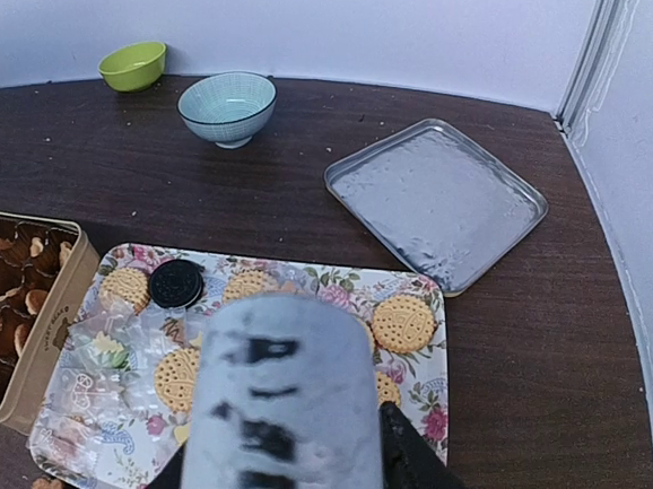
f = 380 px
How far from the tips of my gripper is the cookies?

about 200 millimeters

